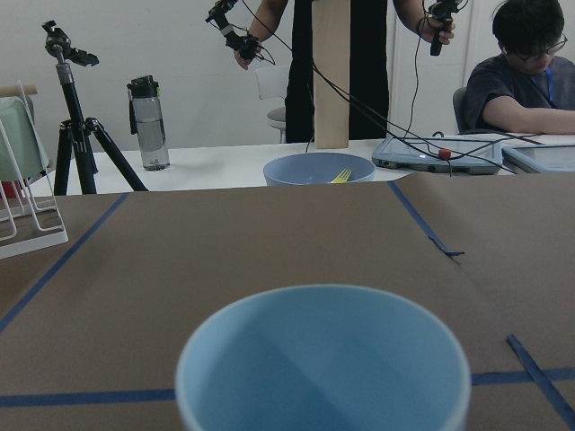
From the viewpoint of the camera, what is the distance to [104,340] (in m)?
0.327

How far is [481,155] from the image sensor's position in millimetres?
985

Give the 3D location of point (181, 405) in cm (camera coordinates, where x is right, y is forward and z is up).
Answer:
(-3.6, 14.2, -6.4)

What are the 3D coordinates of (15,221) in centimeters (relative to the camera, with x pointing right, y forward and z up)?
(-33.8, 51.7, -0.4)

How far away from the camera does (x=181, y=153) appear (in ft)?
4.051

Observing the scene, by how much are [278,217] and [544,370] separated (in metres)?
0.327

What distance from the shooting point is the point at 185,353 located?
0.518 ft

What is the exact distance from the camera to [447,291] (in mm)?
369

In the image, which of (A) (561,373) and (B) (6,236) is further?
(B) (6,236)

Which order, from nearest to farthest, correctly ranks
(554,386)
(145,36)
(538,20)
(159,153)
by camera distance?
(554,386) < (159,153) < (538,20) < (145,36)

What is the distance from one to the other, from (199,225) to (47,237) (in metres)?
0.170

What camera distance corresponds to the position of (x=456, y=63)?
2343 millimetres

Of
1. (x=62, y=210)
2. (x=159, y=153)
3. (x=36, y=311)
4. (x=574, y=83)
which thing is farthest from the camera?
(x=574, y=83)

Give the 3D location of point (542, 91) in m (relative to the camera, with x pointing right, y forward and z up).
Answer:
(0.881, 1.442, 0.440)

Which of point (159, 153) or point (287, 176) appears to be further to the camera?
point (159, 153)

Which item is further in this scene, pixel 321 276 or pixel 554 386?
pixel 321 276

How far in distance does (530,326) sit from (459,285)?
6.8 cm

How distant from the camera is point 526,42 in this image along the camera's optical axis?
4.455ft

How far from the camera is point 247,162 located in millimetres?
1127

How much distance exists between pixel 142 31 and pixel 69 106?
1722 millimetres

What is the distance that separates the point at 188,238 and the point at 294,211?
0.141 meters

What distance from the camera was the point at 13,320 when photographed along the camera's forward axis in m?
0.356

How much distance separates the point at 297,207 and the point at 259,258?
13.6cm
